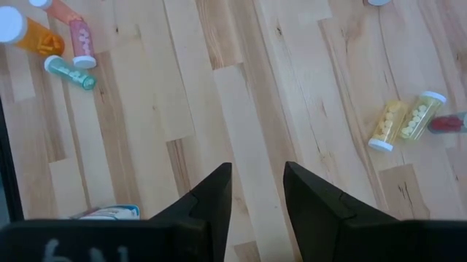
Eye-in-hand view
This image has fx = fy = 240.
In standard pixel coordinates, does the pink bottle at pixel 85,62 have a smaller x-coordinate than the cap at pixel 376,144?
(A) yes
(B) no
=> (A) yes
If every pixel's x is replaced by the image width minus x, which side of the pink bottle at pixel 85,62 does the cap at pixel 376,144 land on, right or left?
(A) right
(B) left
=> (B) left
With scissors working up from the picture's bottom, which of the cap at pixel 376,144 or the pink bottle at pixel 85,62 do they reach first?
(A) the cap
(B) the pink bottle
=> (A) the cap
